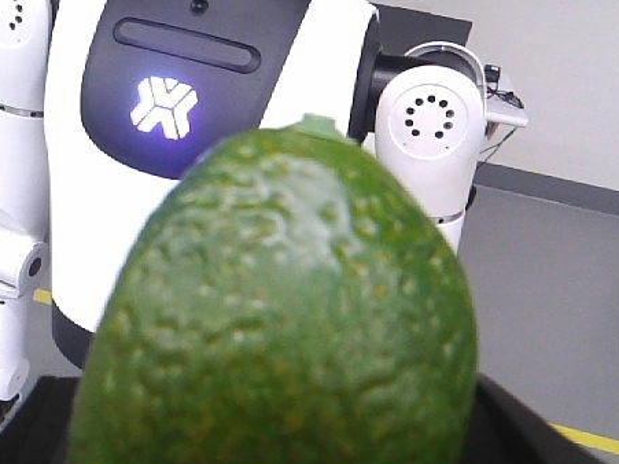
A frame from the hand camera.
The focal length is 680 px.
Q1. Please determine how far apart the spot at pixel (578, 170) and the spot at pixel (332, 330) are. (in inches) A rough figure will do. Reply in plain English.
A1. Going straight from the spot at pixel (578, 170) to the spot at pixel (332, 330) covers 144 in.

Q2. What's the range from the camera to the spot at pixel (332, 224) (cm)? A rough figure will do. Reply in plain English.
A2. The spot at pixel (332, 224) has a depth from the camera of 9 cm.

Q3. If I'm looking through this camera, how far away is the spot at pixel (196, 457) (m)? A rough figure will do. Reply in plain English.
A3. From where the picture was taken, the spot at pixel (196, 457) is about 0.08 m away.

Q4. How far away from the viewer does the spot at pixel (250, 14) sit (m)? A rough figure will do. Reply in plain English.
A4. The z-distance from the camera to the spot at pixel (250, 14) is 0.59 m.

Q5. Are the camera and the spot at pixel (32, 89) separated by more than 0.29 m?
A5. Yes.

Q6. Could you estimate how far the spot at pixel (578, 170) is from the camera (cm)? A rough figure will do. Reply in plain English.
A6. From the viewpoint of this photo, the spot at pixel (578, 170) is 348 cm away.

